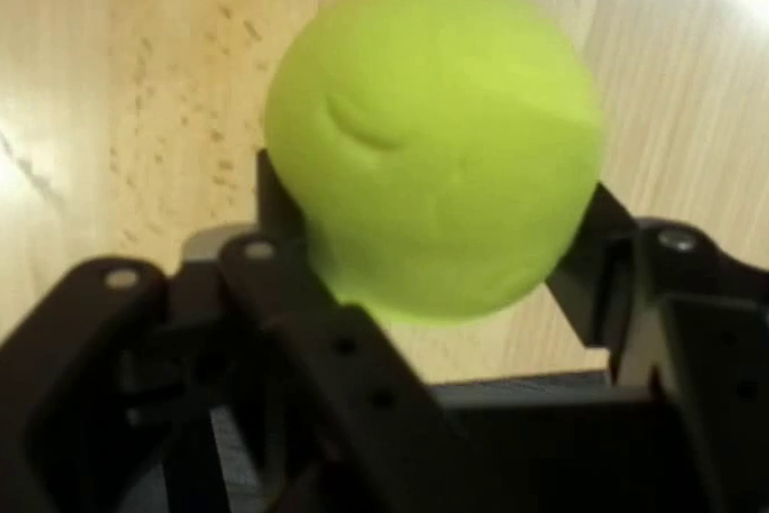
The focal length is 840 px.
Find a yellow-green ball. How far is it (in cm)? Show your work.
Pixel: (435, 129)
Opposite edges: (295, 203), (593, 84)
Apparent size = √((593 - 295)² + (203 - 84)²) = 321 px
True size ≈ 5.0 cm
Distance = focal length × true size / apparent size = 840 × 5.0 / 321 = 13.1 cm
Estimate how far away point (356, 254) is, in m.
0.13
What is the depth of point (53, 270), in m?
0.22
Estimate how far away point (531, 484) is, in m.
0.08
